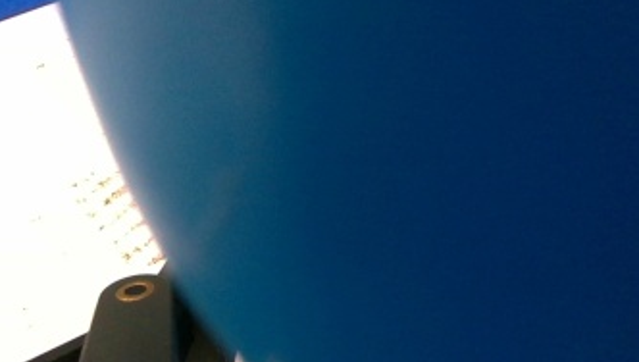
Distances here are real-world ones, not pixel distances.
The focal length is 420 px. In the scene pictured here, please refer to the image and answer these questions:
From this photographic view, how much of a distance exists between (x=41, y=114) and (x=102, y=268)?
0.402 feet

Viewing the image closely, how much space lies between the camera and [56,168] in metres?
0.210

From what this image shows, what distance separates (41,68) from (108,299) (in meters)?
0.253

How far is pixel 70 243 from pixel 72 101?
10.7 centimetres

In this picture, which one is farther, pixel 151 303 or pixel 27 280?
pixel 27 280

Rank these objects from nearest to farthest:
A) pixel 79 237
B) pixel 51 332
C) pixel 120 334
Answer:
pixel 120 334 → pixel 51 332 → pixel 79 237

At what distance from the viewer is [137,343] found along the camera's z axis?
0.222ft

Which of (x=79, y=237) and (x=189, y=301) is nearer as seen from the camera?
(x=189, y=301)

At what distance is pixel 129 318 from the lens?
0.245ft

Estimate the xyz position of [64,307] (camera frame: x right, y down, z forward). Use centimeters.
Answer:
(-10.1, 5.0, 16.0)

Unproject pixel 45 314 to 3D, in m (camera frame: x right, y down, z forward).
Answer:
(-0.107, 0.052, 0.158)

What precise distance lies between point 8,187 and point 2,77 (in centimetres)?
10.4

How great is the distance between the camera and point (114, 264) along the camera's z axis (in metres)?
0.173

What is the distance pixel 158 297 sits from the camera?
8.2 cm

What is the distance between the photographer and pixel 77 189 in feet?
0.658

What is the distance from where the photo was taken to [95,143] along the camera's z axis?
222 mm

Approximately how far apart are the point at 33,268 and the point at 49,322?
0.029 meters

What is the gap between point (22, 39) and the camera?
0.957 ft

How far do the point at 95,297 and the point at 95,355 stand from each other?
0.114 metres

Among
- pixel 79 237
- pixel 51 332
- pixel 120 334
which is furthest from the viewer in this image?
pixel 79 237

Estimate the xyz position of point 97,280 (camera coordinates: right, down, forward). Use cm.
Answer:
(-9.1, 4.1, 16.8)

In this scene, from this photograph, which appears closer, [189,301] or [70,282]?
[189,301]

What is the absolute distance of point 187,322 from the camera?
8.5 centimetres
